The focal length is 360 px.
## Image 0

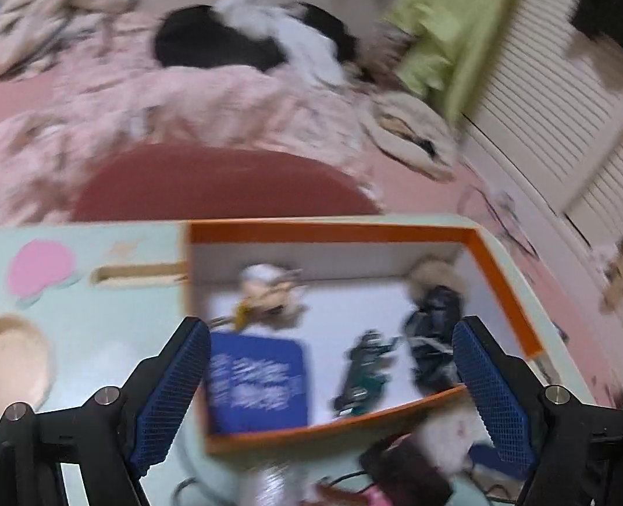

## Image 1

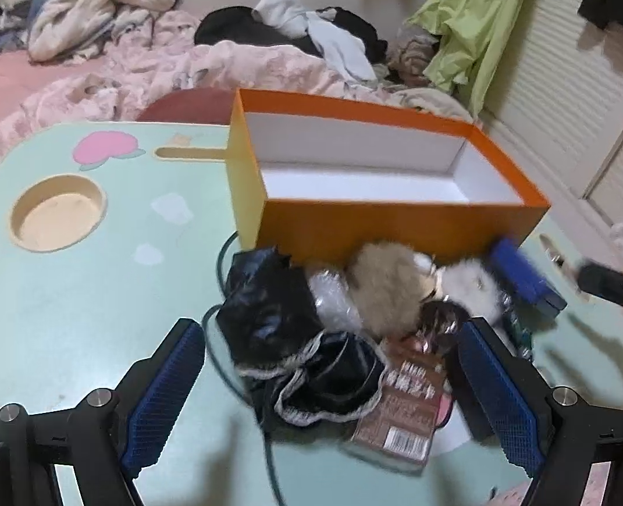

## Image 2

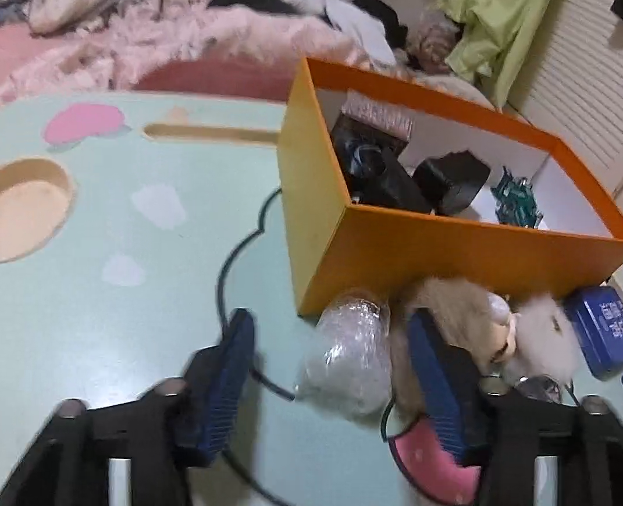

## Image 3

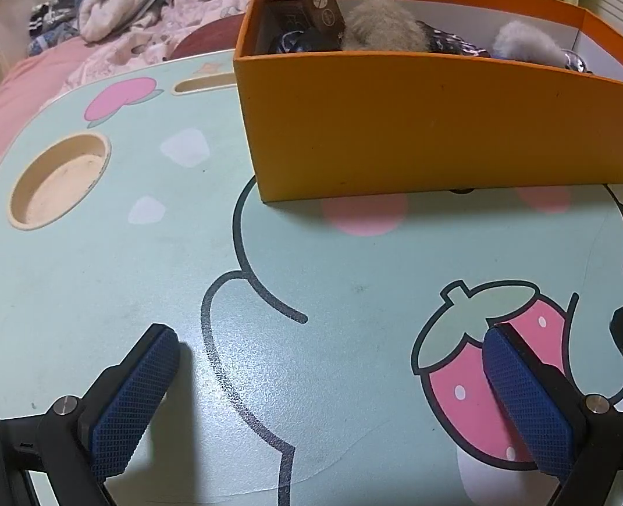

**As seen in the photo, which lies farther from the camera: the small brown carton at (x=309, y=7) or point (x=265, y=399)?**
The small brown carton at (x=309, y=7)

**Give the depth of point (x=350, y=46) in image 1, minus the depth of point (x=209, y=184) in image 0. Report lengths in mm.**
676 mm

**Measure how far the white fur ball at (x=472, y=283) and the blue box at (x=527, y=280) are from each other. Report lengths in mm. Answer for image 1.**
45 mm

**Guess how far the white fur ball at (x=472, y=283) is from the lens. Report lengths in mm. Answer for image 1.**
219 mm

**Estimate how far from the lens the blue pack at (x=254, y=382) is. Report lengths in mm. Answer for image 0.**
196 mm

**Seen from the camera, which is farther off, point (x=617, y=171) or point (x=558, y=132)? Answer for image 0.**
Point (x=558, y=132)

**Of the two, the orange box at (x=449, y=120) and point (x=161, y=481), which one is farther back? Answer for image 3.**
The orange box at (x=449, y=120)

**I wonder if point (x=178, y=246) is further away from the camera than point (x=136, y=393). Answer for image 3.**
Yes

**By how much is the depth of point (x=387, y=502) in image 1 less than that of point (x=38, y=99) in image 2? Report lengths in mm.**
61 mm

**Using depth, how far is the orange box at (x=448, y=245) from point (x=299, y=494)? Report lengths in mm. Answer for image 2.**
106 mm

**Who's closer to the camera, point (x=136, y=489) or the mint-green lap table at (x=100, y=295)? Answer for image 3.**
Point (x=136, y=489)

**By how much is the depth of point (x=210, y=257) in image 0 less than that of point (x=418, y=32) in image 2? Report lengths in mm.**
826 mm

